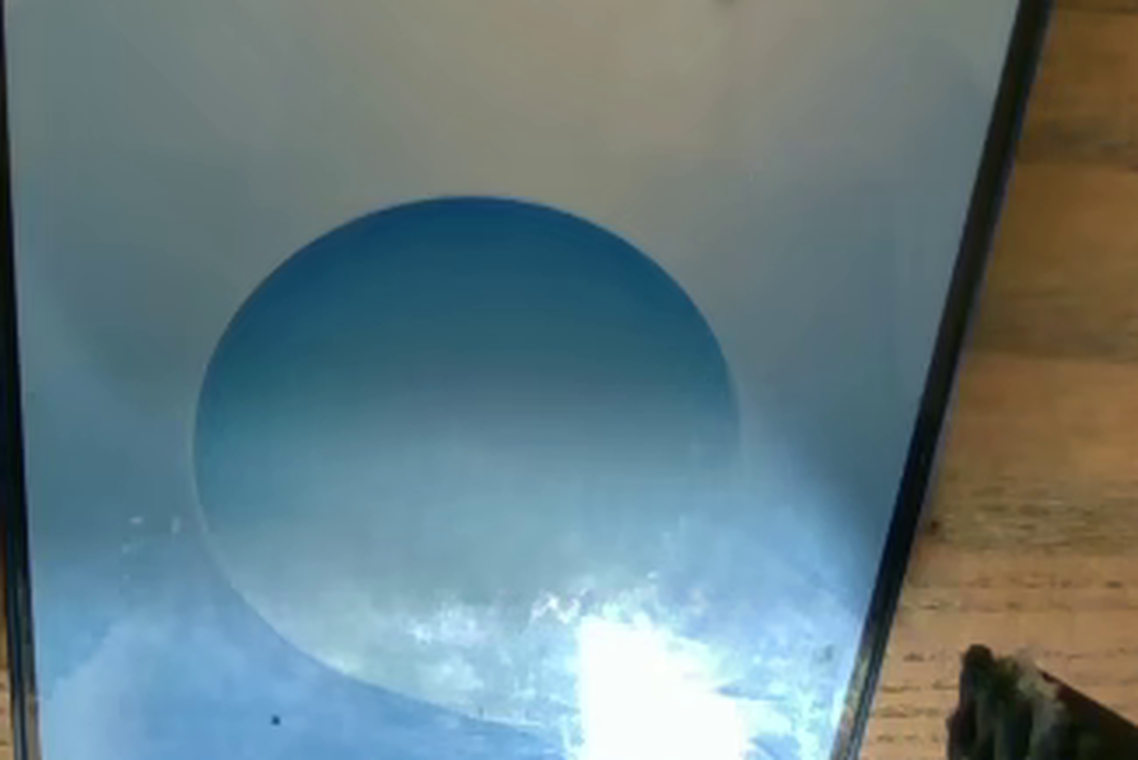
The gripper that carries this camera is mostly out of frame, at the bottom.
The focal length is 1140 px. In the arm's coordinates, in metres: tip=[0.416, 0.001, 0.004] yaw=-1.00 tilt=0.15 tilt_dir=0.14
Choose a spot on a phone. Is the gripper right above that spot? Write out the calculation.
Phone: pixel (505, 82)
Spot straight below the gripper: (447, 653)
Error right in the picture ≈ 0.004 m
Error up in the picture ≈ 0.052 m
Picture right, in the arm's axes = (cos(yaw), sin(yaw)) = (cos(-1.00), sin(-1.00)) = (0.540, -0.841)
Picture up, in the arm's axes = (-sin(yaw), cos(yaw)) = (0.841, 0.540)
Move = error right * picture right + error up * picture up = 0.004 * (0.540, -0.841) + 0.052 * (0.841, 0.540) = (0.046, 0.025) m
New position = tip + move = (0.416, 0.001) + (0.046, 0.025) = (0.462, 0.026) m
Length of the move = sqrt(0.046^2 + 0.025^2) = 0.052 m
Lined up (within 0.02 m)? 0.052 >= 0.02, so no
